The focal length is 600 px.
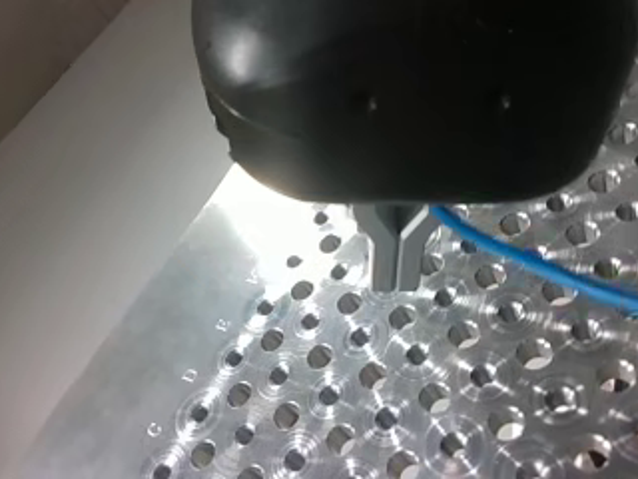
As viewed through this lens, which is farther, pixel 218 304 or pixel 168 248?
pixel 168 248

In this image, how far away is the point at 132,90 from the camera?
2.015 meters

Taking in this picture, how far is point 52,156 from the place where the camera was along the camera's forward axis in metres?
1.971

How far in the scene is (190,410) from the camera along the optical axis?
194 mm

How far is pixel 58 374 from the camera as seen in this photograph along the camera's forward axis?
1.308m

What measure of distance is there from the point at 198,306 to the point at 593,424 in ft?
0.452

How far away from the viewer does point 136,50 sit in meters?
2.197

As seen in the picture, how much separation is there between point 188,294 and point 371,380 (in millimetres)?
88

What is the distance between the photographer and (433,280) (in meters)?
0.183

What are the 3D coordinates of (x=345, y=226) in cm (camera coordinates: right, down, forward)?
(1.0, -0.5, 21.4)

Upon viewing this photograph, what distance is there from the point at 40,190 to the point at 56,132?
292 millimetres

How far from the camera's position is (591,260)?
0.165m

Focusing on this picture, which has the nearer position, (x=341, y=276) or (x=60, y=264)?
(x=341, y=276)

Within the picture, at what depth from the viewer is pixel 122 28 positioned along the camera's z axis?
7.799 feet

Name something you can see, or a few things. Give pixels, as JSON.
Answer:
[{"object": "thin blue cable", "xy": [565, 274]}]

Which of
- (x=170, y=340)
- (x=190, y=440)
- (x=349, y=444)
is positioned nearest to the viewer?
(x=349, y=444)

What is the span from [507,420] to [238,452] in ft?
0.256

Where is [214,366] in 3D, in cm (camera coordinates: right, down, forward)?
(-3.5, 4.2, 20.1)
